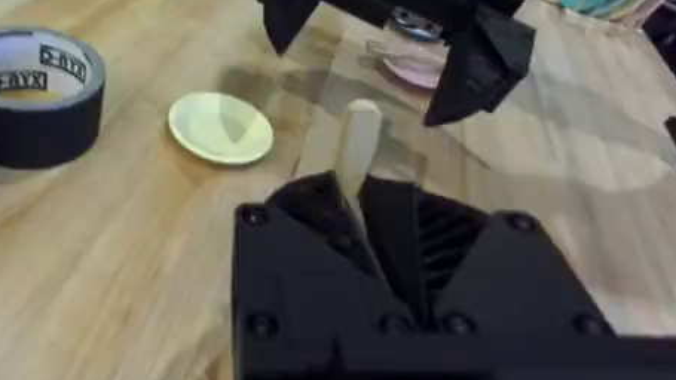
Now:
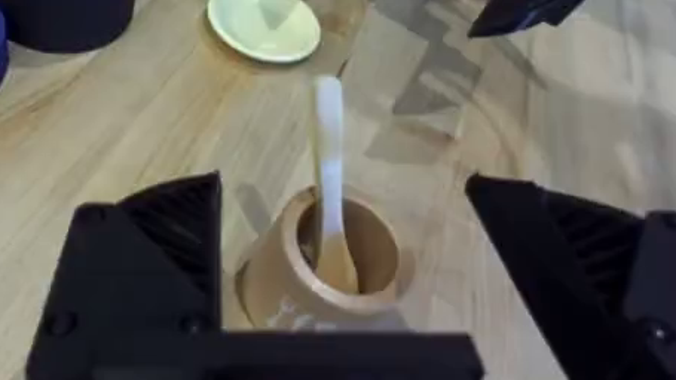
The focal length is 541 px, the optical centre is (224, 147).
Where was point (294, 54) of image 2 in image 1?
[251, 155]
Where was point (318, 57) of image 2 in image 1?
[273, 156]
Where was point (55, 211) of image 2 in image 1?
[31, 321]
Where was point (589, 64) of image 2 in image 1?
[516, 146]
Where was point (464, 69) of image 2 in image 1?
[408, 158]
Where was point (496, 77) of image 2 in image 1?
[439, 164]
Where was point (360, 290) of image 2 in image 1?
hidden
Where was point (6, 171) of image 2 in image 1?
out of view
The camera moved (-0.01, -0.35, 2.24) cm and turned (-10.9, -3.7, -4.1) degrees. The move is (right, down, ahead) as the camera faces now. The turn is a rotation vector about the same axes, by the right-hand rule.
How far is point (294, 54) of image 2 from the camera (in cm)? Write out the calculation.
In image 1: (251, 155)
Lens distortion: small
Corrected for the turn = (251, 155) rotated by (10.9, 3.7, 4.1) degrees = (290, 54)
Parallax in x = 290 - 294 = -4 px, too small to triangulate
Depth ≈ 35.5 cm
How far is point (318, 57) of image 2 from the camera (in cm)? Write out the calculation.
In image 1: (273, 156)
Lens distortion: small
Corrected for the turn = (273, 156) rotated by (10.9, 3.7, 4.1) degrees = (312, 57)
Parallax in x = 312 - 318 = -6 px, too small to triangulate
Depth ≈ 37.3 cm
